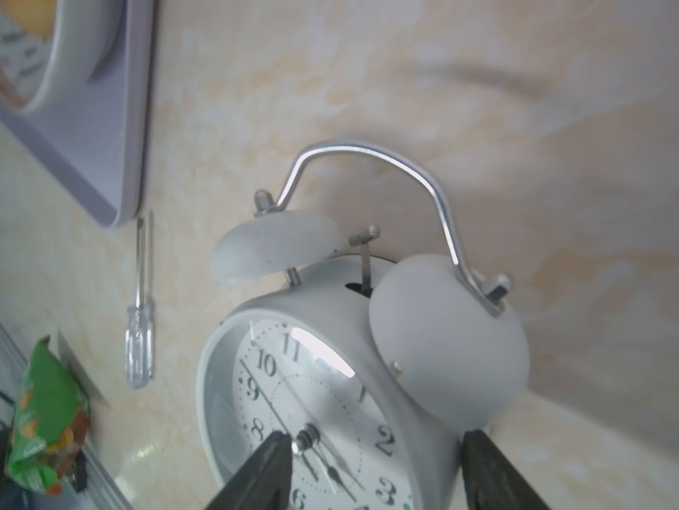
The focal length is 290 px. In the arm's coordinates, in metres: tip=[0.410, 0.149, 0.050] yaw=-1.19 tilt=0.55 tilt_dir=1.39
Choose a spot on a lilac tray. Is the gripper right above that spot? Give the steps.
Lilac tray: pixel (82, 135)
Spot straight below the gripper: (418, 377)
Error right in the image ~ -0.290 m
Error up in the image ~ 0.127 m
Image right, in the arm's axes = (cos(yaw), sin(yaw)) = (cos(-1.19), sin(-1.19)) = (0.372, -0.928)
Image up, in the arm's axes = (-sin(yaw), cos(yaw)) = (0.928, 0.372)
Move = error right * image right + error up * image up = -0.290 * (0.372, -0.928) + 0.127 * (0.928, 0.372) = (0.010, 0.316) m
Target = tip + move = (0.410, 0.149) + (0.010, 0.316) = (0.420, 0.465) m
Length of the move = sqrt(0.010**2 + 0.316**2) = 0.316 m
Lined up (within 0.02 m)? 0.316 >= 0.02, so no
